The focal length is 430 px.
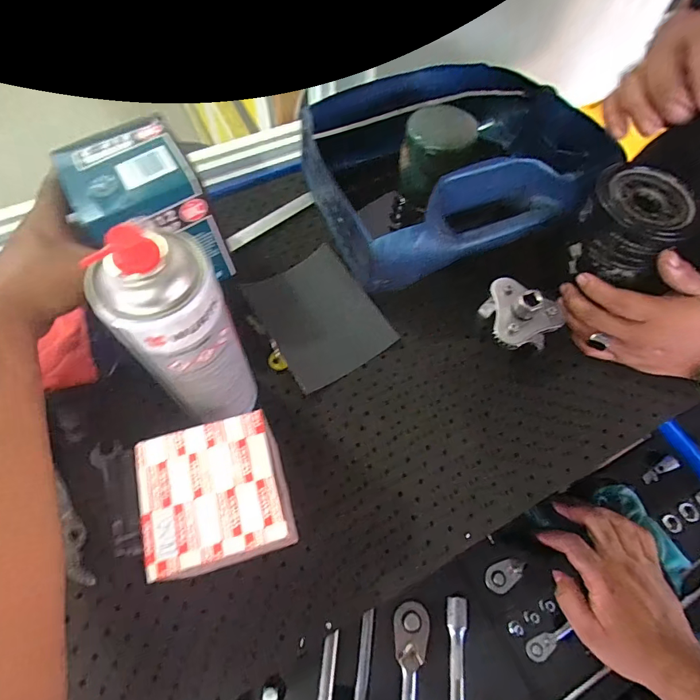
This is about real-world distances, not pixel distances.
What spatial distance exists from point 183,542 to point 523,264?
0.419 metres

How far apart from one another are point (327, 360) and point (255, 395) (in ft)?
0.259

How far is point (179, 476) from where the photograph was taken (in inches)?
11.11

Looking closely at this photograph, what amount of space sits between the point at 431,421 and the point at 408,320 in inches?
4.38

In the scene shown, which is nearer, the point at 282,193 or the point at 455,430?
the point at 455,430

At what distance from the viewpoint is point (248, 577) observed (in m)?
0.343

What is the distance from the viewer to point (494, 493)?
0.379 metres

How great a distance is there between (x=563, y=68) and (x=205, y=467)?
3.014 ft

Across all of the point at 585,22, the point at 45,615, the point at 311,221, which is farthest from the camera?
the point at 585,22

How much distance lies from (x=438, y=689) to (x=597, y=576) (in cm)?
17.5

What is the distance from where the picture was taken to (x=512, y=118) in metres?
0.542

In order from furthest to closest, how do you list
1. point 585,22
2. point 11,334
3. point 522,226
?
point 585,22 > point 522,226 > point 11,334

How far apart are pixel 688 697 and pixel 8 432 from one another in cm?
52.5

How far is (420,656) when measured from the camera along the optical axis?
15.32 inches

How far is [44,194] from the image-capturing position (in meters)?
0.351

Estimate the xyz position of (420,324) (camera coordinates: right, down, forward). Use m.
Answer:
(0.075, -0.027, 0.452)

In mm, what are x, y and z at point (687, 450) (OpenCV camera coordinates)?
(373, 111, 470)

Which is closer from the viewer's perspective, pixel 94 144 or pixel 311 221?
pixel 94 144

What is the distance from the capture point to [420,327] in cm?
45.0

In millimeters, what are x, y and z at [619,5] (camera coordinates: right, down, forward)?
(442, -566, 699)

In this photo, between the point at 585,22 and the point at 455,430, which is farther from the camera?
the point at 585,22

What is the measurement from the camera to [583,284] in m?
0.401

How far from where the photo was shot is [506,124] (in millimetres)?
551
